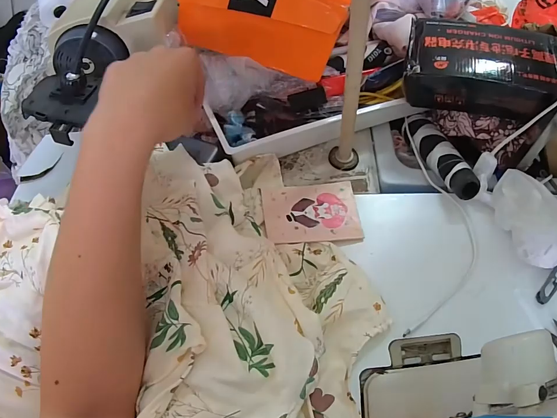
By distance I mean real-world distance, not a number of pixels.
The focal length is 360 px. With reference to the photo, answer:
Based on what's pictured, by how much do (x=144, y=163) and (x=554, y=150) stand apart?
521 mm

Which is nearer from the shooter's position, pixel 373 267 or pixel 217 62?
pixel 373 267

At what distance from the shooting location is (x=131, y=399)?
0.249 meters

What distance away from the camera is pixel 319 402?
0.972 ft

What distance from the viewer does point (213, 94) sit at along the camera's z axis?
1.396 ft

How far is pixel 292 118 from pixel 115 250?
0.974ft

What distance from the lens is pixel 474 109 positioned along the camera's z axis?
381mm

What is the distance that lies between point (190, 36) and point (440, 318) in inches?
19.00

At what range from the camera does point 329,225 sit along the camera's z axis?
390mm

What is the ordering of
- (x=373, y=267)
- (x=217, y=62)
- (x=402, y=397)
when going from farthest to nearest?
1. (x=217, y=62)
2. (x=373, y=267)
3. (x=402, y=397)

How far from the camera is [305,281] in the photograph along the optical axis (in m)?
0.360

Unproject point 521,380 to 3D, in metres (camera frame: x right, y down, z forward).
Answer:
(0.157, 0.107, 0.172)

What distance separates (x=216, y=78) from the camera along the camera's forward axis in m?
0.419

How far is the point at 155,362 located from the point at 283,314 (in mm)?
119

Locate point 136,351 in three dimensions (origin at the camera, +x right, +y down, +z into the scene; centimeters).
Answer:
(-11.7, 11.3, 25.9)

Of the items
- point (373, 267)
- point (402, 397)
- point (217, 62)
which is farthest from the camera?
point (217, 62)

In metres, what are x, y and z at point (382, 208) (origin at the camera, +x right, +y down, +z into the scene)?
(0.120, -0.002, 0.404)

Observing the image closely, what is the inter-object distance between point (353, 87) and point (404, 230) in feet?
0.551

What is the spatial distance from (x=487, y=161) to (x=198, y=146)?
340 mm

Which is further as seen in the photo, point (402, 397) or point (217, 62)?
point (217, 62)

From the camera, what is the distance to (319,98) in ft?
1.506

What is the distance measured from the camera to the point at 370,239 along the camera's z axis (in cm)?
38.7
